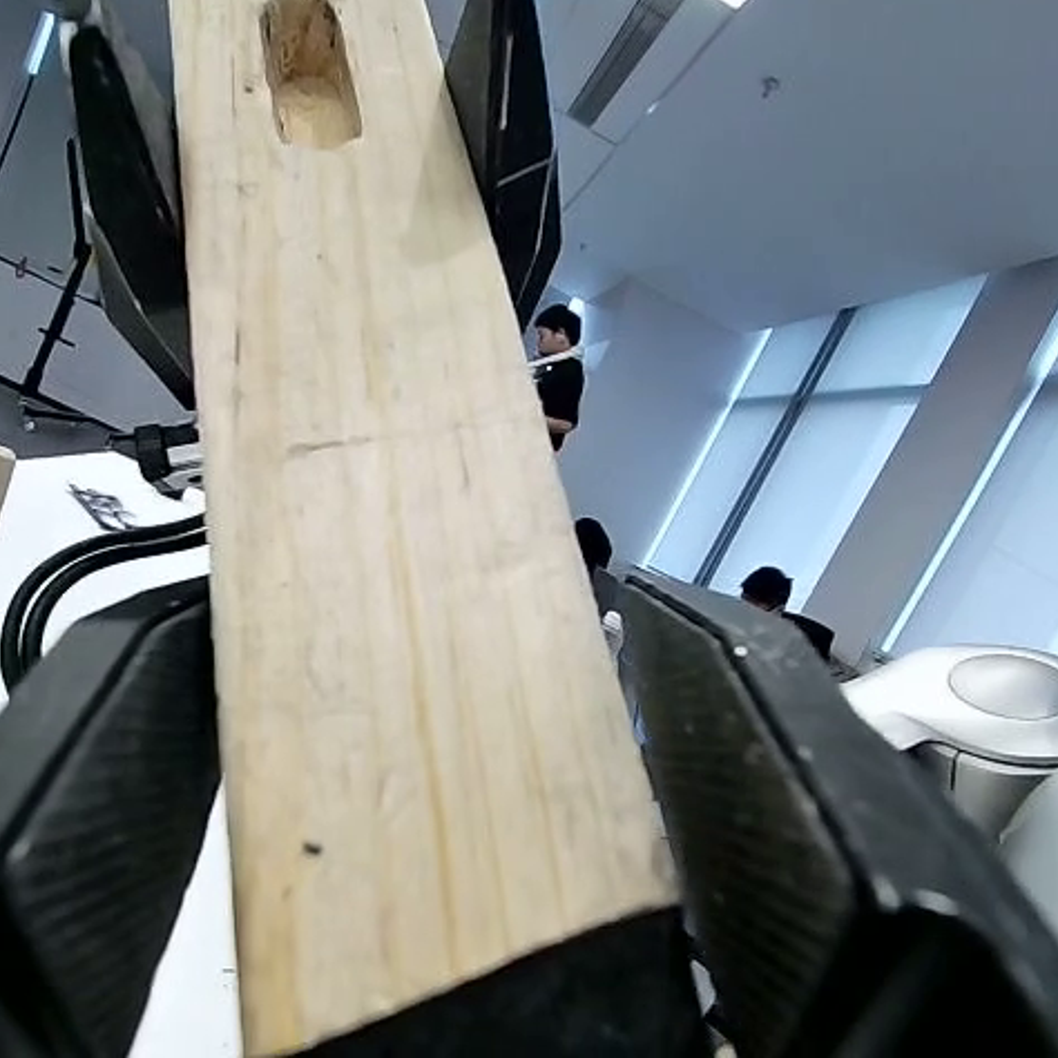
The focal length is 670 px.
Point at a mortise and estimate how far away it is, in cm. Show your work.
Pixel: (309, 68)
Edges: (265, 77), (346, 61)
Size in pixels = √((346 - 265)² + (77 - 61)²) = 83 px
Physical size ≈ 1.4 cm
Depth = focal length · physical size / size in pixels = 670 · 1.4 / 83 = 11.3 cm
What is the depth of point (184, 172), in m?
0.10
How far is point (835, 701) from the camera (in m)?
0.06
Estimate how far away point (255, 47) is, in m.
0.11
